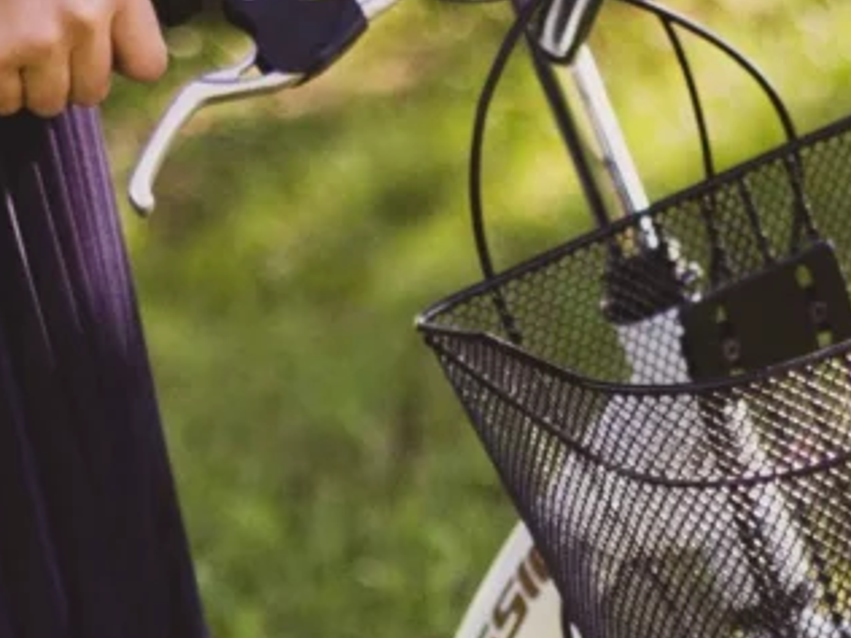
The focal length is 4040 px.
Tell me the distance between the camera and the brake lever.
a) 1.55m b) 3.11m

a

